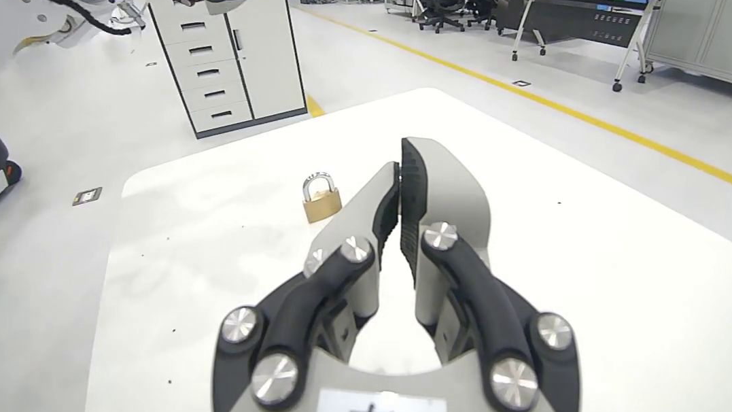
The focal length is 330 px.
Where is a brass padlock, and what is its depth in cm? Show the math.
Location: (319, 204)
Edge pixels: (303, 202), (337, 189)
Span in pixels = √((337 - 303)² + (202 - 189)²) = 36 px
Physical span ≈ 4.3 cm
Depth = focal length × physical span / span in pixels = 330 × 4.3 / 36 = 39.4 cm
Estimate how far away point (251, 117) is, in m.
2.223
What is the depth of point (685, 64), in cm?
247.8
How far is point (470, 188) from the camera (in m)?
0.105
